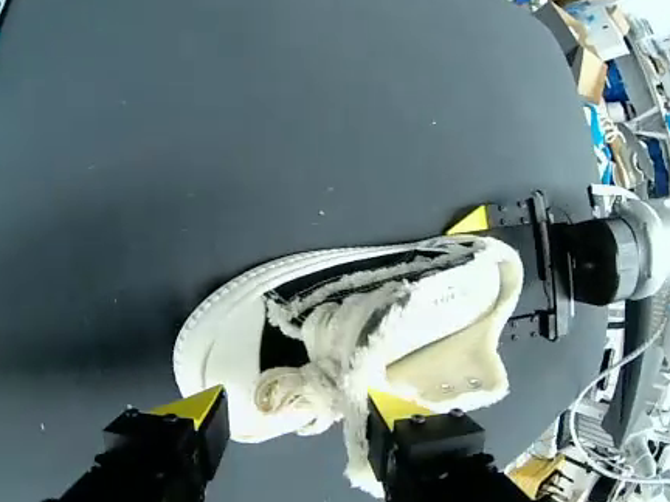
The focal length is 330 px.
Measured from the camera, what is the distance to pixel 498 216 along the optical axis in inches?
9.99

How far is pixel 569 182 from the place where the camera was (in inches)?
15.29

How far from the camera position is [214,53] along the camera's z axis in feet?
0.643

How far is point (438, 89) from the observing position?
0.910 ft

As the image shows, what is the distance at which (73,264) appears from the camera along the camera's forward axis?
156mm

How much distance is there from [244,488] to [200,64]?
1.041ft

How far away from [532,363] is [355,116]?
342mm

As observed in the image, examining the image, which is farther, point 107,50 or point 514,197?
point 514,197

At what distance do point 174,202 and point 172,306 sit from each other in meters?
0.065

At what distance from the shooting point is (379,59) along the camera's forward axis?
0.826 feet

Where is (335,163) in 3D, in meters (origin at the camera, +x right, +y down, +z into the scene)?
(0.001, -0.063, 0.230)

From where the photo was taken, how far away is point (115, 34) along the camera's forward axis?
16.4cm

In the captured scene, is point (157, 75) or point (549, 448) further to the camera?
point (549, 448)

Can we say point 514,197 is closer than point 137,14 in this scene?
No

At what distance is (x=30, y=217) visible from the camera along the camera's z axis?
143mm

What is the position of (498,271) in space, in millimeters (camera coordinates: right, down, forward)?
(139, 16, 254)

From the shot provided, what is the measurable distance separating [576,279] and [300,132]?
0.256 metres

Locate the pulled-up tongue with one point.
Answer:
(309, 375)
